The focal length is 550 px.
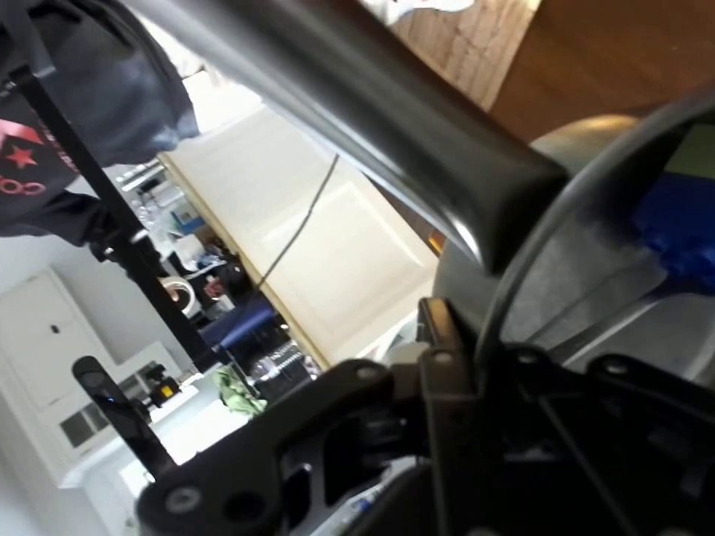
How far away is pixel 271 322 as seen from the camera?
2029 mm

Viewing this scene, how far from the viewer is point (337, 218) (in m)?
2.08

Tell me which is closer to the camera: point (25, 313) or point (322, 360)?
point (322, 360)

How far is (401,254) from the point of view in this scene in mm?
2049

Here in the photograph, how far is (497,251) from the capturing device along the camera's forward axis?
13.5 cm

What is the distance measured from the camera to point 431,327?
149 mm

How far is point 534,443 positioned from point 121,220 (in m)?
0.73

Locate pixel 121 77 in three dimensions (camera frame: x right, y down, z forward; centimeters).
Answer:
(-59.3, -47.9, 137.1)

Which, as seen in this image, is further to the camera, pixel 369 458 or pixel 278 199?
pixel 278 199

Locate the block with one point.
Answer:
[710,230]

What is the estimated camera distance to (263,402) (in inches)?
76.31

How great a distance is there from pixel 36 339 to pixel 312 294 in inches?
160.48

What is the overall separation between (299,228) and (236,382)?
0.61 meters

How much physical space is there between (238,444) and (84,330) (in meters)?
5.54

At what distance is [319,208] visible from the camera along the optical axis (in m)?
2.09

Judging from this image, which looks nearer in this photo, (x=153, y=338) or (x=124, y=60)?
(x=124, y=60)

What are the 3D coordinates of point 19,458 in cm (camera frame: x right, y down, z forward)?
(-298.3, 168.9, 479.1)

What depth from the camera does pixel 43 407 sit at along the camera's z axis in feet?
15.77
